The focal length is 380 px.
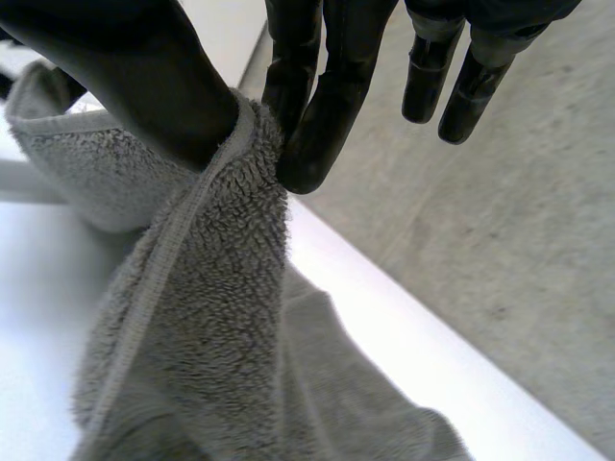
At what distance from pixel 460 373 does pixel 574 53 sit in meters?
0.49

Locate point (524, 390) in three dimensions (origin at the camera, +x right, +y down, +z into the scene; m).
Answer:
(0.334, 0.248, 0.569)

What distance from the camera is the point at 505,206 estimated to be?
0.59 meters

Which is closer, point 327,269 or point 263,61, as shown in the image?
point 327,269

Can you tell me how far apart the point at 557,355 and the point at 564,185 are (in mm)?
249

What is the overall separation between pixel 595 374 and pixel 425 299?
254mm

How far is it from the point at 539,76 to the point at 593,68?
6.5 centimetres

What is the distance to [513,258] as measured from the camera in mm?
586

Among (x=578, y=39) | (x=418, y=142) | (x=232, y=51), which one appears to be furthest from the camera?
(x=232, y=51)

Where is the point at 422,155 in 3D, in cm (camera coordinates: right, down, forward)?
(21.2, -13.0, 68.0)

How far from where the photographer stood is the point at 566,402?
54.0cm

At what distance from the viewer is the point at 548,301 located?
1.827 feet

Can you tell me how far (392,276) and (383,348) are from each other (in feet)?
0.73

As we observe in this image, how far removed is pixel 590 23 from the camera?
53.2cm

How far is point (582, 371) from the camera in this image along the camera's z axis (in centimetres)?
52.9

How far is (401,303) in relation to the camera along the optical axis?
0.64 meters

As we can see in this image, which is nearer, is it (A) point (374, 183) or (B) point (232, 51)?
(A) point (374, 183)

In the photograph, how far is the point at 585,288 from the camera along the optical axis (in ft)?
1.74

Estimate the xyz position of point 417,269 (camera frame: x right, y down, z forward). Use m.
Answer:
(0.204, 0.075, 0.681)

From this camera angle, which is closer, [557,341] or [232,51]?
[557,341]

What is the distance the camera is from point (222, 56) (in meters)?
0.89

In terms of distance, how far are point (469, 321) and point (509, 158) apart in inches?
10.63

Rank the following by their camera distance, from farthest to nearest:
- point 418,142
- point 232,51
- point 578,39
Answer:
point 232,51 → point 418,142 → point 578,39
